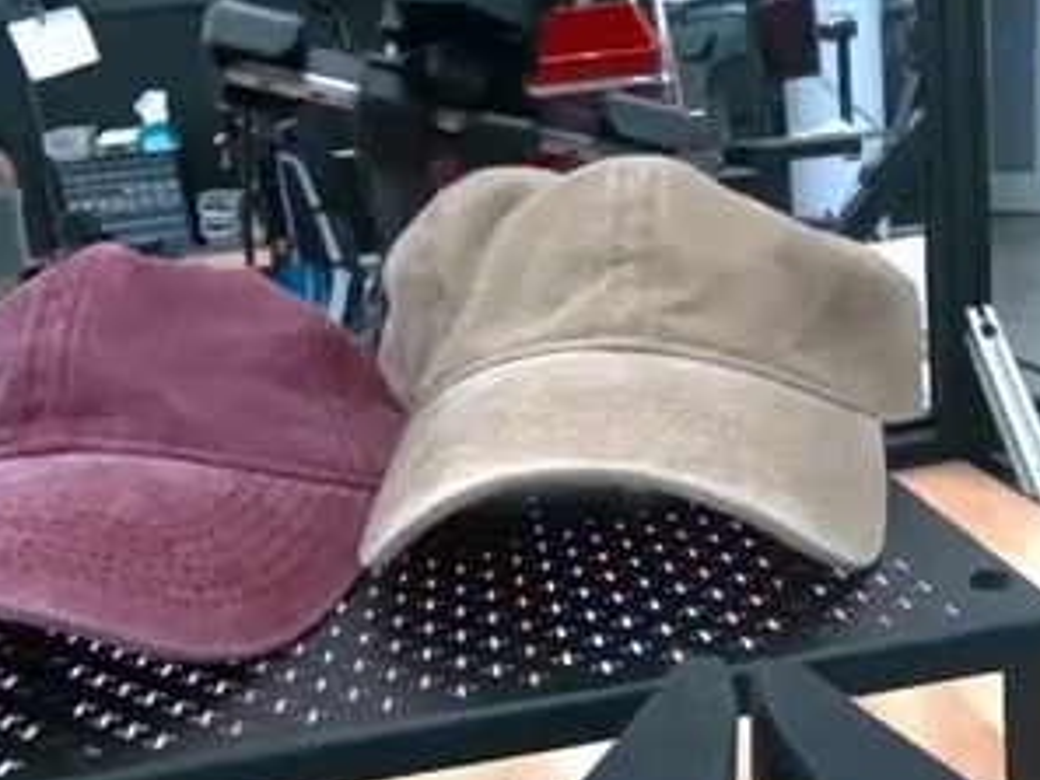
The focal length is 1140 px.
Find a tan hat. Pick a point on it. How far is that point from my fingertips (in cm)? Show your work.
Where the fingertips would meet: at (749, 720), depth ≈ 11.0 cm
Tan hat: at (653, 341), depth ≈ 31.0 cm
Ahead = object depth - fingertip depth = 31.0 - 11.0 = 20.0 cm
Right of the fingertips ≈ -0.8 cm
Down from the fingertips ≈ -6.8 cm
Total distance = √(ahead² + right² + down²) = √(20.0² + (-0.8)² + (-6.8)²) = 21.1 cm
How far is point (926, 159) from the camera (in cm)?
75.7
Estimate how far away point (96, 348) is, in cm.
30.7
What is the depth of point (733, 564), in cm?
30.1
